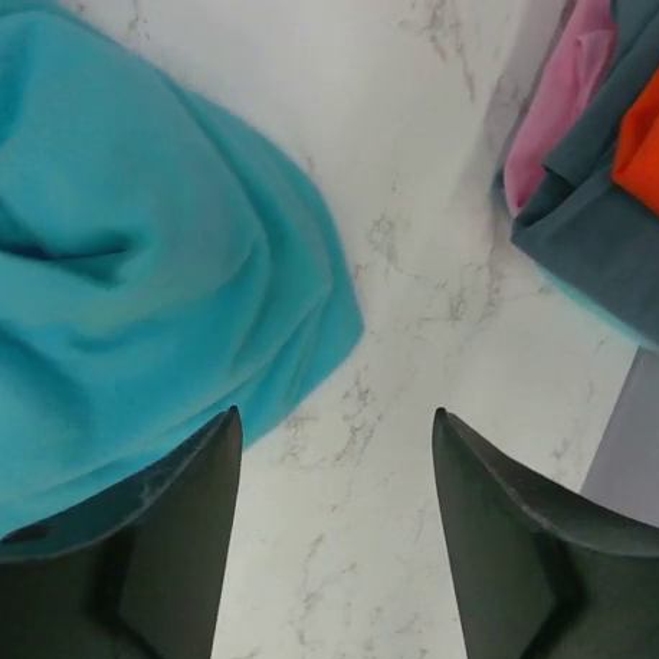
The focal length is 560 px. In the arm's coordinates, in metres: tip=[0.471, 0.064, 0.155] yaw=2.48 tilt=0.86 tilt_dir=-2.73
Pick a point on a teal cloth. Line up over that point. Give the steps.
Teal cloth: pixel (117, 269)
Spot straight below the gripper: (224, 371)
Gap right in the image: about -0.042 m
Gap up in the image: about 0.041 m
Image right, in the arm's axes = (cos(yaw), sin(yaw)) = (cos(2.48), sin(2.48)) = (-0.789, 0.614)
Image up, in the arm's axes = (-sin(yaw), cos(yaw)) = (-0.614, -0.789)
Move = gap right * image right + gap up * image up = -0.042 * (-0.789, 0.614) + 0.041 * (-0.614, -0.789) = (0.008, -0.058) m
Goal = tip + move = (0.471, 0.064) + (0.008, -0.058) = (0.479, 0.006) m
Distance to move = sqrt(0.008^2 + (-0.058)^2) = 0.059 m
Lined up to begin with (within 0.02 m)? 0.059 >= 0.02, so no
